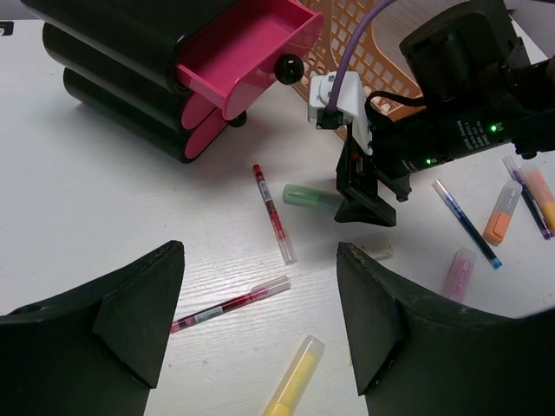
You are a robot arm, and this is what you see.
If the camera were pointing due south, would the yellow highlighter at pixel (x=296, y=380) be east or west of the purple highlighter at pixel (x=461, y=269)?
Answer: east
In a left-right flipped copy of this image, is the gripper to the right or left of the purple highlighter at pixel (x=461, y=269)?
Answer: right
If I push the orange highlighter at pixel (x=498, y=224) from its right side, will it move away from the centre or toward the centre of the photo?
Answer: toward the centre
